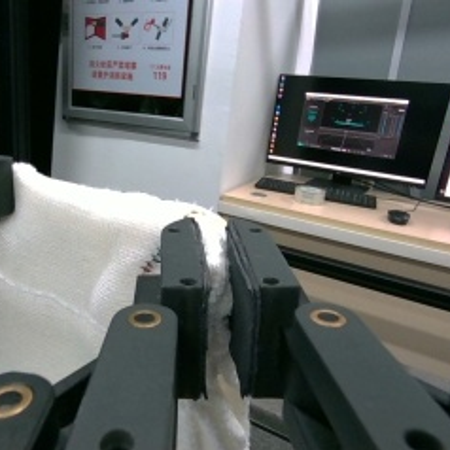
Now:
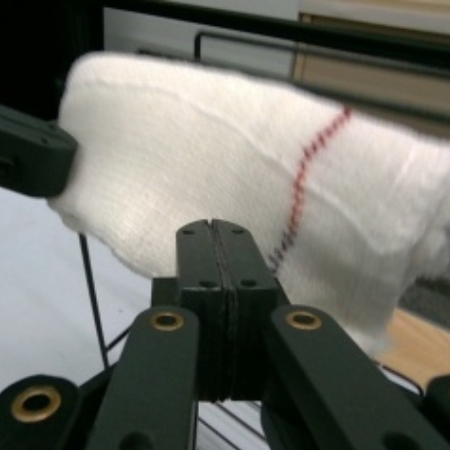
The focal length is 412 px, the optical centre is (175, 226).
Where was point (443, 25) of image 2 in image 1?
[331, 233]
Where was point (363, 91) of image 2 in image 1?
hidden
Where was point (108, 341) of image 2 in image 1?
out of view
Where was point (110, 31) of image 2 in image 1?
hidden
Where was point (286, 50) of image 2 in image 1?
hidden
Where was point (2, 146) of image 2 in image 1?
moved
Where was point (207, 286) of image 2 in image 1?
on the gripper
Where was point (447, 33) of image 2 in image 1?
[335, 239]
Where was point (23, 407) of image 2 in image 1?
on the gripper
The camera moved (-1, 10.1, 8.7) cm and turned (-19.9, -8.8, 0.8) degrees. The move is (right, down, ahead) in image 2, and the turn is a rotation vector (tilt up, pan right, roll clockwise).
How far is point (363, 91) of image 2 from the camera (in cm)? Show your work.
In image 1: hidden, so can't triangulate
Depth by eye ≈ 125.6 cm
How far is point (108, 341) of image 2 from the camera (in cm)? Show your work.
In image 1: out of view, so can't triangulate
Depth by eye ≈ 38.5 cm
